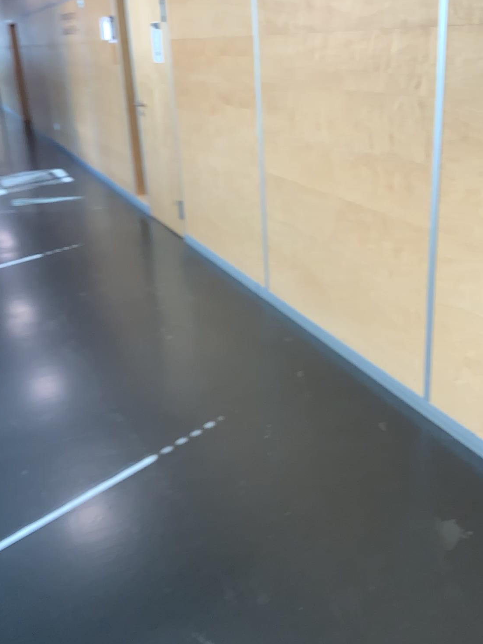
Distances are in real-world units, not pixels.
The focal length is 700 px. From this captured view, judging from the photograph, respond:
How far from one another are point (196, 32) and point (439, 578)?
3571 mm

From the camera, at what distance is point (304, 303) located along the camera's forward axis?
381 cm

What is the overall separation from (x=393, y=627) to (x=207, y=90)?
345 centimetres

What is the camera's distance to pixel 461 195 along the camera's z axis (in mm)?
2434

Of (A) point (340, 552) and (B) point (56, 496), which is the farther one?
(B) point (56, 496)

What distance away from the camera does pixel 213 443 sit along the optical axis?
9.47 feet

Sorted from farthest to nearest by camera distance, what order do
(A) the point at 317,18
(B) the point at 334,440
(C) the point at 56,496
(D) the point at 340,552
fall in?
(A) the point at 317,18 > (B) the point at 334,440 > (C) the point at 56,496 > (D) the point at 340,552

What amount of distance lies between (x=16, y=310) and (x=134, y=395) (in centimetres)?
142

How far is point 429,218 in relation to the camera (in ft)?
8.59

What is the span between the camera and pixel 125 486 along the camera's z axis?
8.66ft

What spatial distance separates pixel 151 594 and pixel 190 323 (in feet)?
6.90

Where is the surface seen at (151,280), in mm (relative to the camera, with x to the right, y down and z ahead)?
(-613, -282, 4782)

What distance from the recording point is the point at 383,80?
273 centimetres

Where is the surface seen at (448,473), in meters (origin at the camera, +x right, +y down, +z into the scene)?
(0.76, 0.56, 2.60)

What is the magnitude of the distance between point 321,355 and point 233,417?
2.45ft

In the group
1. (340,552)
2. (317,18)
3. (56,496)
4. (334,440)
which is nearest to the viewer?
(340,552)

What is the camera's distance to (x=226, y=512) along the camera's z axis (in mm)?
2468

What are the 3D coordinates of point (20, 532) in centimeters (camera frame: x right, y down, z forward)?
(-75, 71, 243)

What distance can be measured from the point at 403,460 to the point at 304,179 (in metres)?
1.50

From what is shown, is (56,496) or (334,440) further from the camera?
(334,440)

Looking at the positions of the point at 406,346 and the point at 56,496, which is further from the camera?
the point at 406,346

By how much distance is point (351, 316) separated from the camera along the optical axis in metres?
3.35

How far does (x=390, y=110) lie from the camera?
8.93 feet
